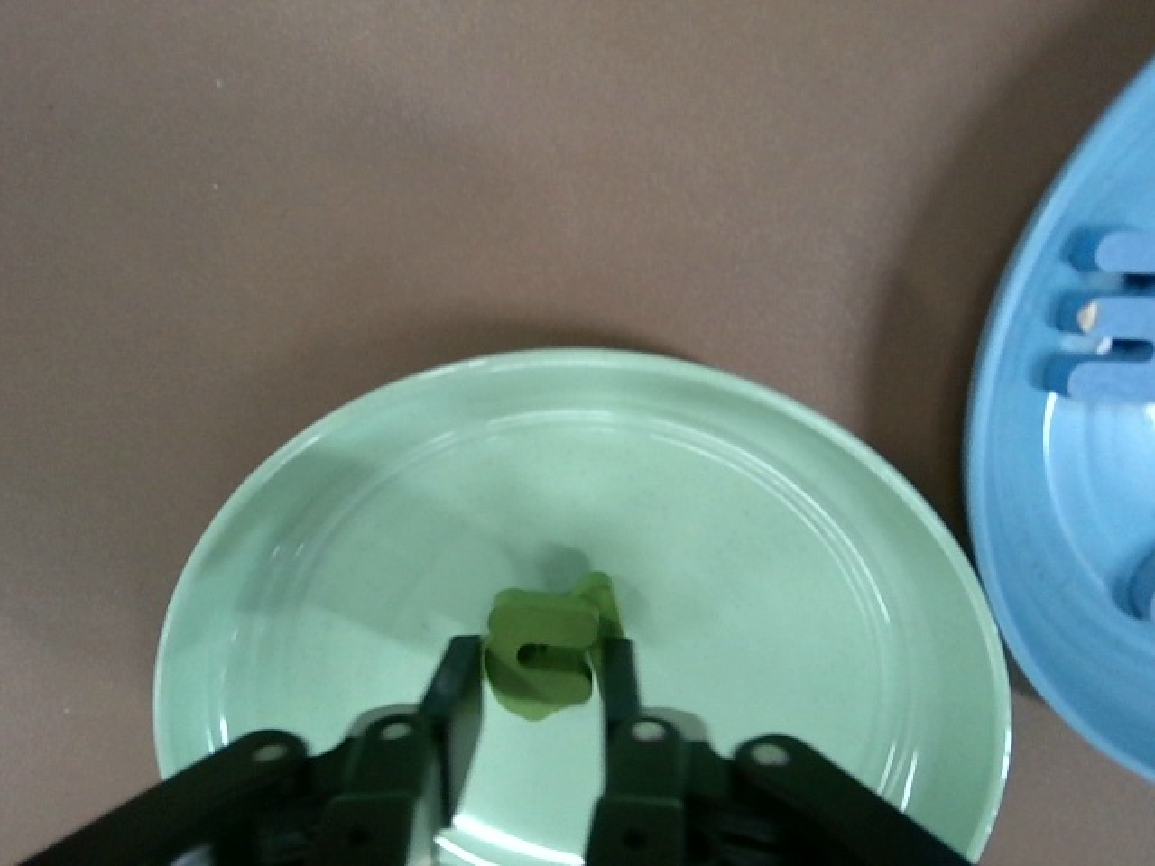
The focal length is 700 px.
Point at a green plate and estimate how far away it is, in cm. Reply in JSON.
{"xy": [800, 599], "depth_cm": 17.3}
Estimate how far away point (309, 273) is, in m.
0.159
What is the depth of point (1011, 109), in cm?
14.7
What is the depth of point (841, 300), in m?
0.158
